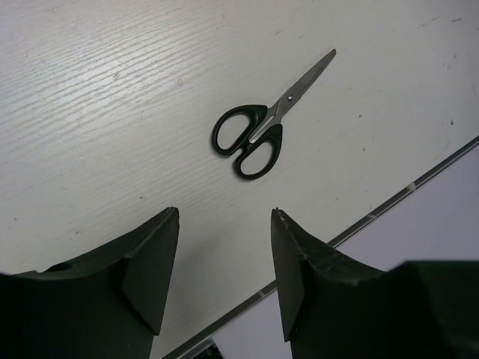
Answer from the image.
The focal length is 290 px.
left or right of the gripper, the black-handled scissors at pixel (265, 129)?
right
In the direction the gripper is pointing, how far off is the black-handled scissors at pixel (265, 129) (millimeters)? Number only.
124
